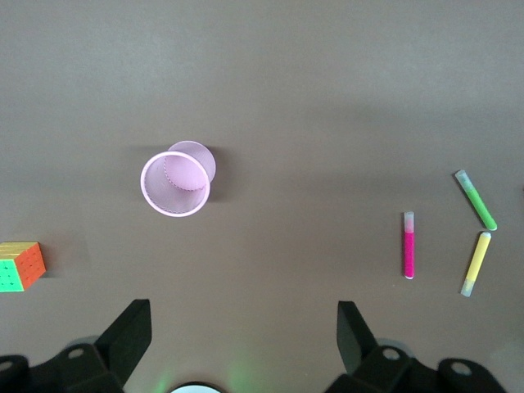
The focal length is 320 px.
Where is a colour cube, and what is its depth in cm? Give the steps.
Pixel: (20, 267)
Edge pixels: (22, 242), (22, 291)
Span in pixels = 291 − 242 = 49 px
True span ≈ 8.1 cm
Distance from the camera = focal length × true span / span in pixels = 320 × 8.1 / 49 = 52.9 cm
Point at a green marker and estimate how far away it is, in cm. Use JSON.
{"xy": [476, 201], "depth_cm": 53.2}
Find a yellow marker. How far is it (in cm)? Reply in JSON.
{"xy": [476, 264], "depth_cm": 57.7}
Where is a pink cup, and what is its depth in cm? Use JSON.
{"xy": [177, 182], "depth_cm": 50.8}
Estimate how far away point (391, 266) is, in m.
0.583
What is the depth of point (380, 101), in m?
0.479
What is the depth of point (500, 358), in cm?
67.0
